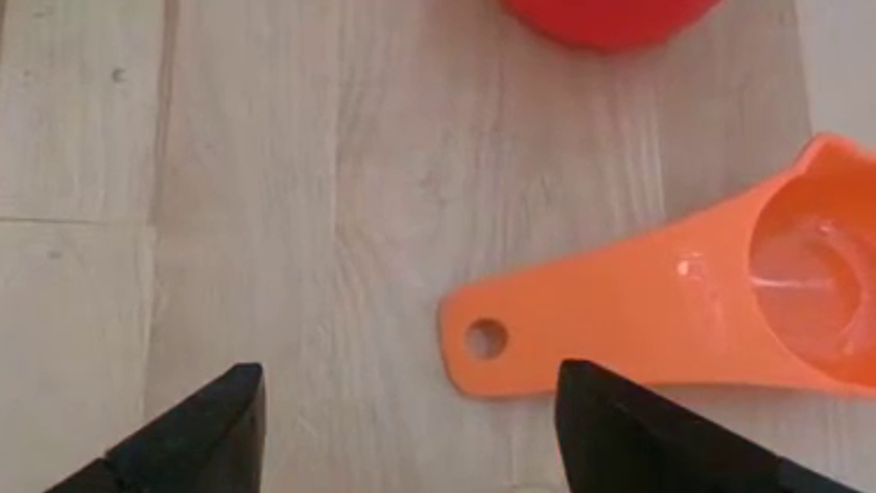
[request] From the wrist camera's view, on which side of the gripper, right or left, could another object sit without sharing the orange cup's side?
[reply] left
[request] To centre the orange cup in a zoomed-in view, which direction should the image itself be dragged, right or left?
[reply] left
